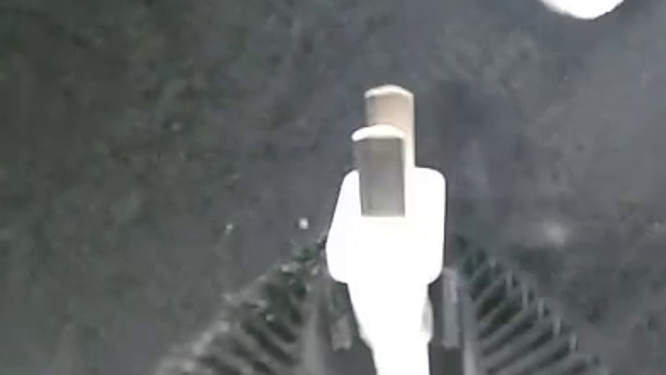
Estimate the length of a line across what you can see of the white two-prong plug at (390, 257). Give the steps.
Physical size ~ 1.7 cm
Edges: (325, 254), (442, 260)
Apparent size = sqrt((442 - 325)**2 + (260 - 254)**2) = 117 px
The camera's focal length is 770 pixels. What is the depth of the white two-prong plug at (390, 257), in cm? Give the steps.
Depth = focal length * physical size / apparent size = 770 * 1.7 / 117 = 11.2 cm
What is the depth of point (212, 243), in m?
0.129
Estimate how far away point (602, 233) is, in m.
0.133
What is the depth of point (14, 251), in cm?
12.7
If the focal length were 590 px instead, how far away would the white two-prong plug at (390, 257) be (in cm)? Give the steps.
Depth = focal length * physical size / apparent size = 590 * 1.7 / 117 = 8.6 cm
